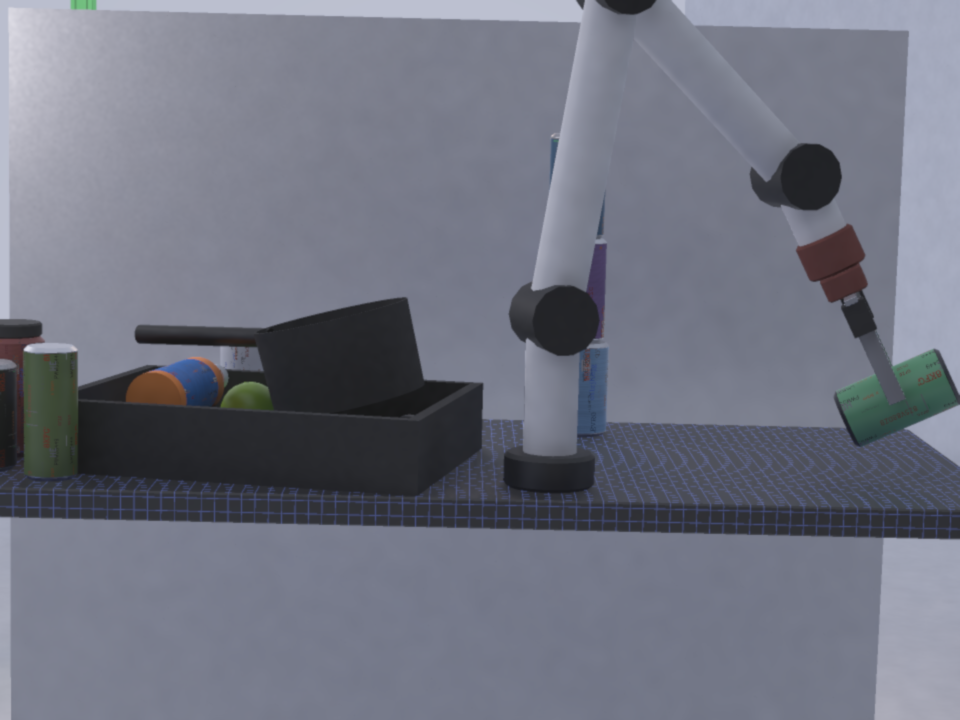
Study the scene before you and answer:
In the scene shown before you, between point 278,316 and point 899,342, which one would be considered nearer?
point 278,316

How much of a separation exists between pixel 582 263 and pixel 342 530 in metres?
0.793

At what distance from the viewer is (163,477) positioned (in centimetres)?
205.4

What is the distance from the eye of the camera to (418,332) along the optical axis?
266.3 cm

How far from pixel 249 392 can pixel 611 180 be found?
64.0cm

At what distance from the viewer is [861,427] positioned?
2157mm

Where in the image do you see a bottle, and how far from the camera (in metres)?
(181, 384), 2.086 metres

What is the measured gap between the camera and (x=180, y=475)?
204.9cm

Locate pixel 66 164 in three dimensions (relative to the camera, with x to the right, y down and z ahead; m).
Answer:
(-0.536, -0.254, 2.633)

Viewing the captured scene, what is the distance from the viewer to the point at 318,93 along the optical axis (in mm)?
2624

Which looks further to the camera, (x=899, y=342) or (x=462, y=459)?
(x=899, y=342)

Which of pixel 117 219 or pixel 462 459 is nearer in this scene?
pixel 462 459

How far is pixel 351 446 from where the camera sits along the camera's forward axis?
2007 mm

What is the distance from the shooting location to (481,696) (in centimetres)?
272.3

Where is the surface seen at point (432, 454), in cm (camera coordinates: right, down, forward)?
(-4.8, 9.6, 205.4)

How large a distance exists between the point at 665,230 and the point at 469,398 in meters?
0.547

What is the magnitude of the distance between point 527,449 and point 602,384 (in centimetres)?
35.3

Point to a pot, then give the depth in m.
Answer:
[321, 354], 2.108 m

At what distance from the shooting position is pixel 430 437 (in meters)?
2.041
